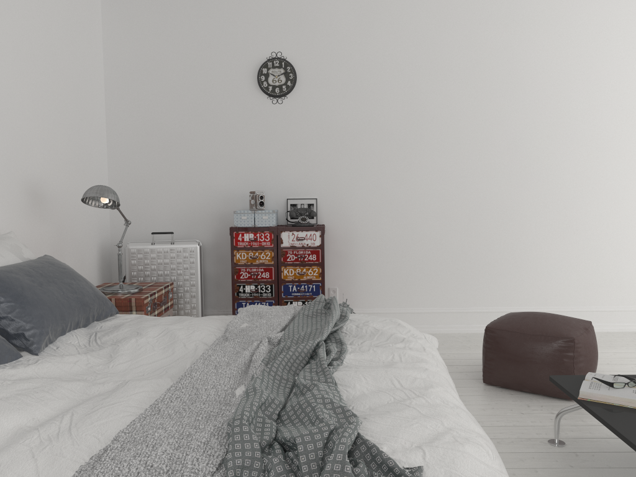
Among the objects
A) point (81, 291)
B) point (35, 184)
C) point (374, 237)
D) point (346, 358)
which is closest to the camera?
point (346, 358)

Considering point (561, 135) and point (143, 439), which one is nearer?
point (143, 439)

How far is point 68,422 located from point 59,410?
6.7 inches

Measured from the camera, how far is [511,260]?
4637 millimetres

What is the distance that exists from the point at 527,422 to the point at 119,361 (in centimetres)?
201

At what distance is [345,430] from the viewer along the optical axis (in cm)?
123

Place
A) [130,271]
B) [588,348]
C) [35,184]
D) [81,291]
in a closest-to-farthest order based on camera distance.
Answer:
[81,291]
[588,348]
[35,184]
[130,271]

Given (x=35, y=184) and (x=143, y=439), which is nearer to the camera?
(x=143, y=439)

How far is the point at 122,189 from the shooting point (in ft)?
15.3

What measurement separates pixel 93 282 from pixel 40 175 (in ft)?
3.57

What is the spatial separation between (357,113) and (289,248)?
126 cm

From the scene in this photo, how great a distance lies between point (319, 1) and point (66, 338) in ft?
11.1

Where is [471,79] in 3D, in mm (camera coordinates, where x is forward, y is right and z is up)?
(4536, 1261, 1312)

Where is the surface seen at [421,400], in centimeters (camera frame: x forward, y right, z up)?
(173, 32, -51)

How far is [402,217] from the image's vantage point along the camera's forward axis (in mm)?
4627

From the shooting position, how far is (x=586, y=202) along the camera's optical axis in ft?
15.1

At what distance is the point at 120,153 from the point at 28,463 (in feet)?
12.1

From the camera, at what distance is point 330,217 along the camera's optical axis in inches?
183

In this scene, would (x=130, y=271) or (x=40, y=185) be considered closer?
(x=40, y=185)

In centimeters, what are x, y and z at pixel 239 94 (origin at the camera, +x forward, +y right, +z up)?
(458, -65, 120)

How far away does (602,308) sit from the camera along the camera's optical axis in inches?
183

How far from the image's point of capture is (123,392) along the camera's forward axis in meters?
1.72

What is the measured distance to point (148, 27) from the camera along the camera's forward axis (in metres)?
4.55
